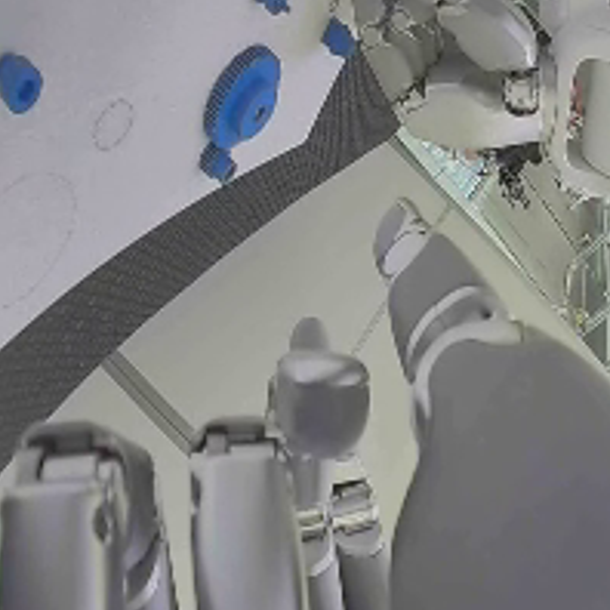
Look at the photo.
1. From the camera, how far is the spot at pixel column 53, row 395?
12.5 inches.
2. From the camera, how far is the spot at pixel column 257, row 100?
11.0 inches.
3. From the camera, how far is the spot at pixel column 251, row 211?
19.1 inches.
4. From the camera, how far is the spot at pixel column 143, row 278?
14.0 inches.
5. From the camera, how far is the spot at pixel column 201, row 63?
9.4 inches.
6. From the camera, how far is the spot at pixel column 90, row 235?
9.8 inches.
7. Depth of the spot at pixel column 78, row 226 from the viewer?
9.2 inches.
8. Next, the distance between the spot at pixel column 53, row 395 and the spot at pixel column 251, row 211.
10.2 inches.
